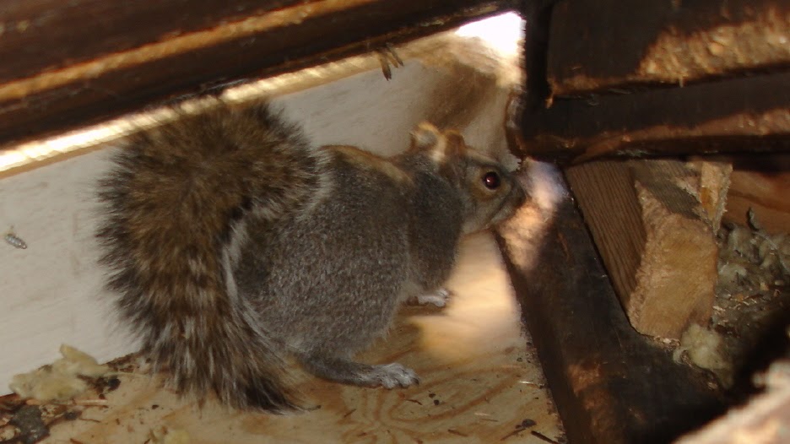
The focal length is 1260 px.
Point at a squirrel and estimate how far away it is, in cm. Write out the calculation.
Pixel: (282, 246)
Edge pixels: (110, 273), (525, 198)
Apparent size = √((525 - 110)² + (273 - 198)²) = 422 px
Physical size ≈ 23.0 cm
Depth = focal length · physical size / apparent size = 1260 · 23.0 / 422 = 68.7 cm
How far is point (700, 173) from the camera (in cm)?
71.0
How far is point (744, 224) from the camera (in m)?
0.802
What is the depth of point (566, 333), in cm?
71.8
